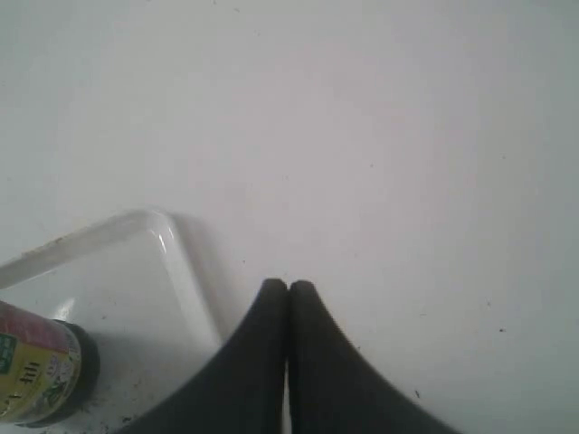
Input: How far must the fingertips go to be at the tray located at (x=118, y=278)? Answer in inches. Reply in plain English.
Output: It's 10.2 inches.
